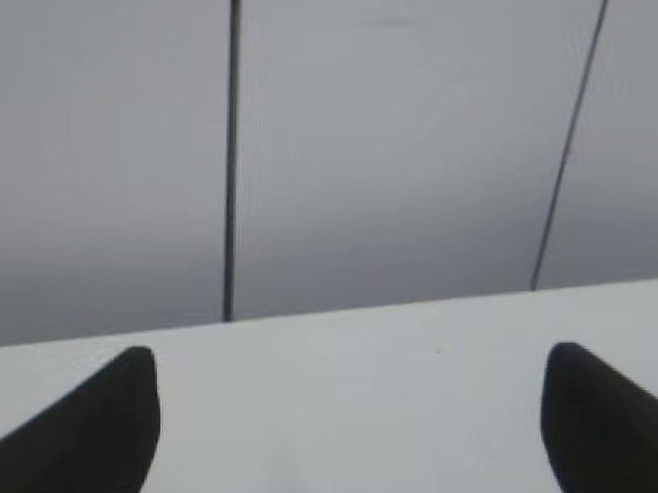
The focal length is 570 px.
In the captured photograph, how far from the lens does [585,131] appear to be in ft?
1.90

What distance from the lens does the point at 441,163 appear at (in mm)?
559

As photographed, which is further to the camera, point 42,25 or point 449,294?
point 449,294

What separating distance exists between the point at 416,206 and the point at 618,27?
254 millimetres

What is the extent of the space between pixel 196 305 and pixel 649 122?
48.9cm

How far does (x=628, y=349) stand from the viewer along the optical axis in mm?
452

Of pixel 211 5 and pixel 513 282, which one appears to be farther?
pixel 513 282

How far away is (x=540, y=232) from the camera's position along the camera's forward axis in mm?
620

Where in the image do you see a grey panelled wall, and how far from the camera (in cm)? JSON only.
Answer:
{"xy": [409, 120], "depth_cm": 53.2}

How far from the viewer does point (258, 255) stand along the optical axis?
53.7cm

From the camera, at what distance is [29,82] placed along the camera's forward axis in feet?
1.44

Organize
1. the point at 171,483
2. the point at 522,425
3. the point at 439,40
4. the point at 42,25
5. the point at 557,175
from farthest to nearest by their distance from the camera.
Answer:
the point at 557,175
the point at 439,40
the point at 42,25
the point at 522,425
the point at 171,483

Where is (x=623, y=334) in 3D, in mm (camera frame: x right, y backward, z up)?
(239, -472, -71)

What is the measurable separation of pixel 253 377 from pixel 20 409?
0.452 feet

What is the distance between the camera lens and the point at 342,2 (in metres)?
0.47

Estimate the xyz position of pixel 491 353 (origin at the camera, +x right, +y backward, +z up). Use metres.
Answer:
(0.121, -0.434, -0.079)

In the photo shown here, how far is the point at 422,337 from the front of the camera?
0.45 m

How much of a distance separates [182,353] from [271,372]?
0.07 m
